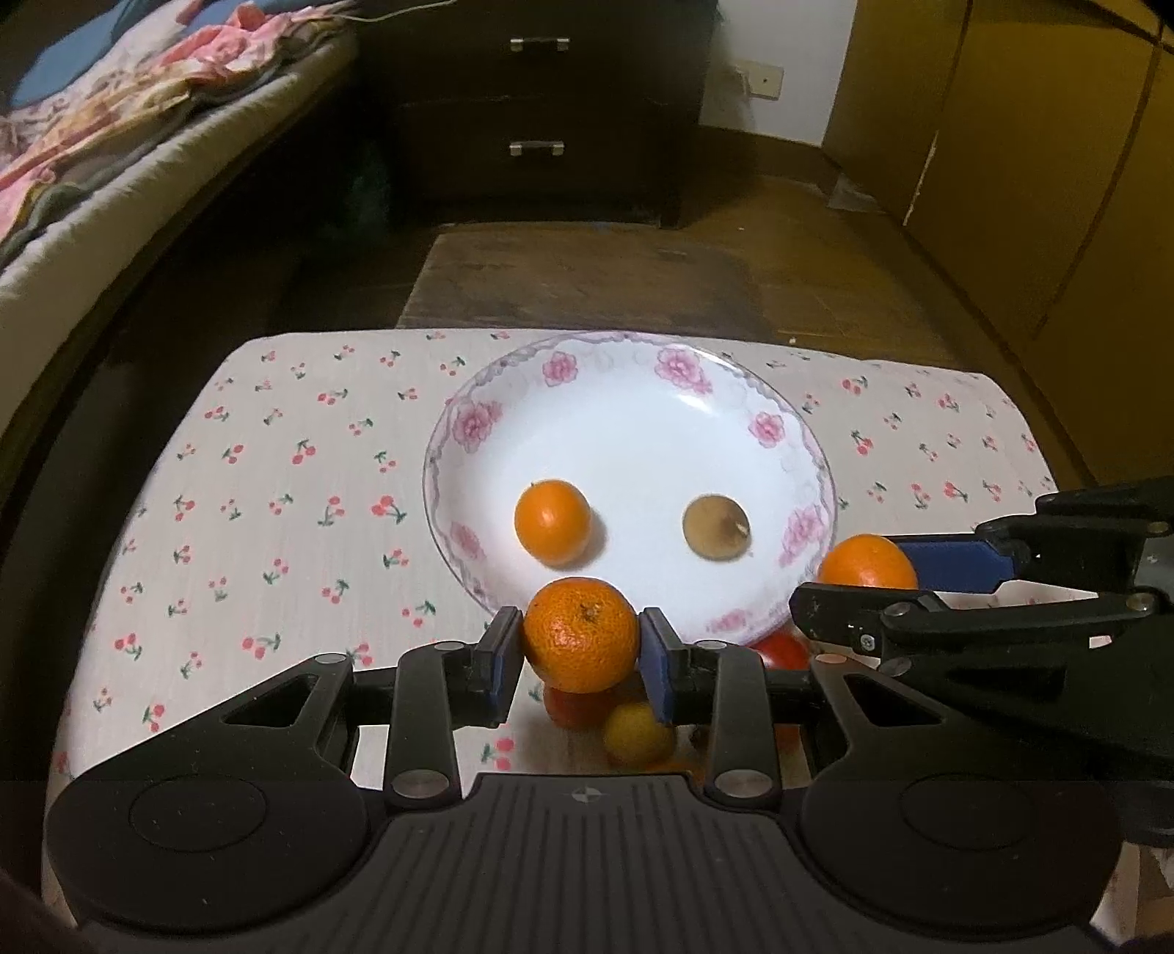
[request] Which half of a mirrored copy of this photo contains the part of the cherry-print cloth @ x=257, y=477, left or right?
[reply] Right
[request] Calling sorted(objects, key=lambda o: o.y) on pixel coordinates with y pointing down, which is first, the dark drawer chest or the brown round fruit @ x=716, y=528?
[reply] The dark drawer chest
